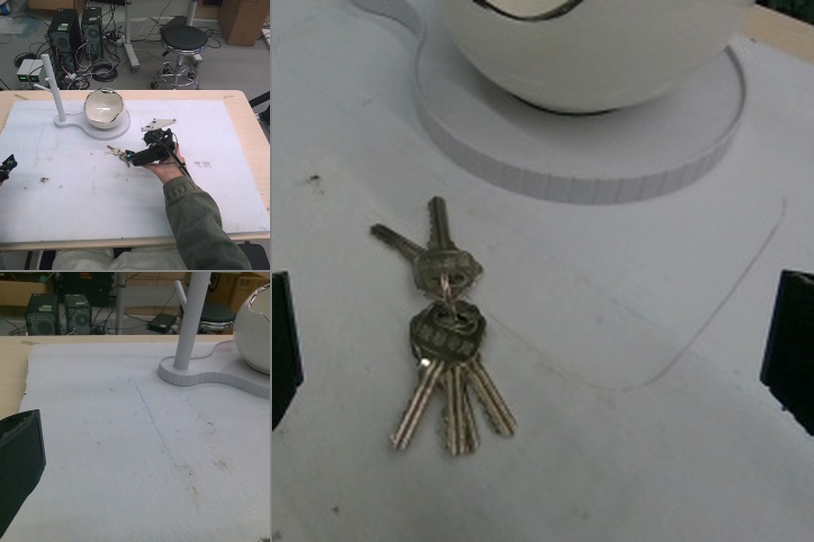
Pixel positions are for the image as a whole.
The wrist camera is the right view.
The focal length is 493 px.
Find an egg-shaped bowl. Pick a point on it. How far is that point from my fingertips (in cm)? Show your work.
Where the fingertips would meet: at (515, 299), depth: about 11.2 cm
Egg-shaped bowl: at (587, 43), depth: about 16.8 cm
Forward = object depth - fingertip depth = 16.8 - 11.2 = 5.6 cm
Right of the fingertips: about 2.9 cm
Down from the fingertips: about -8.4 cm
Straight-line distance = sqrt(forward^2 + right^2 + down^2) = sqrt(5.6^2 + 2.9^2 + (-8.4)^2) = 10.5 cm
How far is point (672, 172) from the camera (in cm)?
20.9
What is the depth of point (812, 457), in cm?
15.5
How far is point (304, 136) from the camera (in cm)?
24.0
